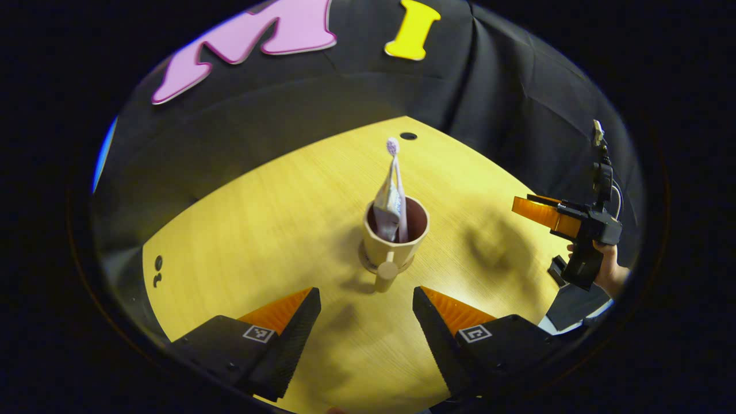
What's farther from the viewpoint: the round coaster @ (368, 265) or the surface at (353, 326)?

the round coaster @ (368, 265)

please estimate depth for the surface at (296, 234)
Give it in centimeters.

28 cm

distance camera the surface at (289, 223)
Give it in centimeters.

29 cm

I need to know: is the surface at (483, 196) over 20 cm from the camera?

yes

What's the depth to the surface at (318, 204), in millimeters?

313 mm

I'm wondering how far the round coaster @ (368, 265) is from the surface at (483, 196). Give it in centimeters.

26 cm

